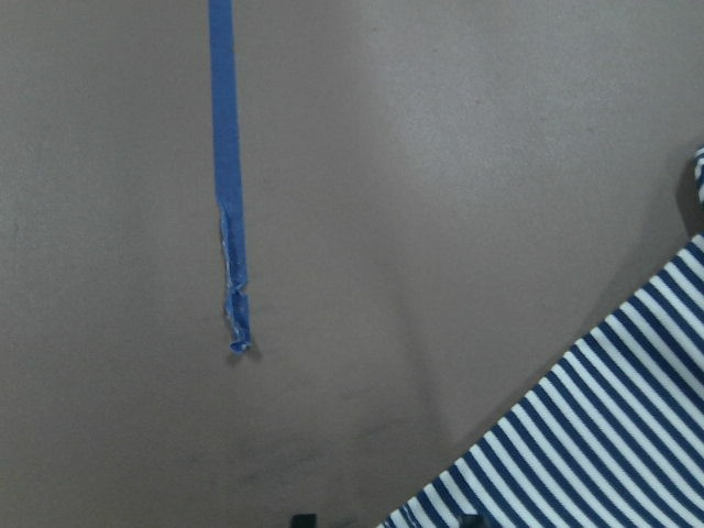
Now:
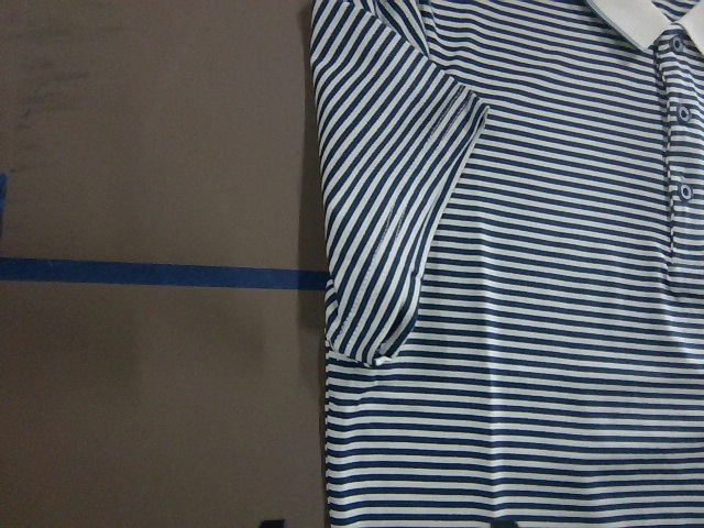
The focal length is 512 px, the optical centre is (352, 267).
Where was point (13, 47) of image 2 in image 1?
[246, 492]
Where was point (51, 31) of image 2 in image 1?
[290, 452]
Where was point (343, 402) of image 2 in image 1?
out of view
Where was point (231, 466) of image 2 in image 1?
out of view
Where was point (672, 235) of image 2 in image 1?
out of view
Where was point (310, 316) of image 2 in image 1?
out of view
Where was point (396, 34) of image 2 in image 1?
out of view
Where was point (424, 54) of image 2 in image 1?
out of view
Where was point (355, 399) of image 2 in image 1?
out of view
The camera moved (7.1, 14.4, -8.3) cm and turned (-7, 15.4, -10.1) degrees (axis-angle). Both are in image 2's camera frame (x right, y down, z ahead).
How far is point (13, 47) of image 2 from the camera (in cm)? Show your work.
Same point in image 1: (246, 492)
Lens distortion: small
Corrected for the turn = (246, 492) rotated by (7, -15.4, 10.1) degrees = (63, 405)
Disparity in y = 405 − 47 = 358 px
Pixels from centre = 405 − 267 = 138 px
Depth = (focal length × move down − pixels from centre × move ahead) / disparity = (512 × 14.4 − 138 × (-8.3)) / 358 = (7372.8 − (-1145.4)) / 358 = 8518.2 / 358 = 23.8 cm
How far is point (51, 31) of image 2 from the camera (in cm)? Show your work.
Same point in image 1: (290, 452)
Lens distortion: small
Corrected for the turn = (290, 452) rotated by (7, -15.4, 10.1) degrees = (119, 369)
Disparity in y = 369 − 31 = 338 px
Pixels from centre = 369 − 267 = 102 px
Depth = (focal length × move down − pixels from centre × move ahead) / disparity = (512 × 14.4 − 102 × (-8.3)) / 338 = (7372.8 − (-846.6)) / 338 = 8219.4 / 338 = 24.3 cm
